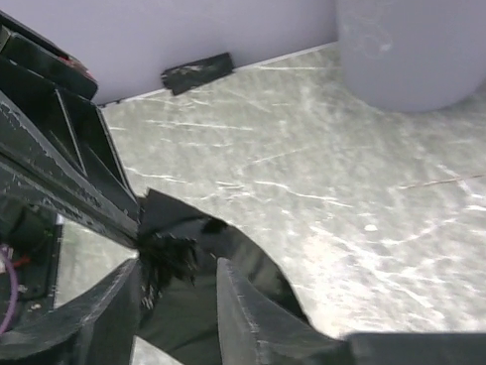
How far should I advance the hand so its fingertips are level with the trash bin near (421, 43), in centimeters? Around 34.3 centimeters to go.
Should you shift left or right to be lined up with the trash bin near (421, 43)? Right, that's it.
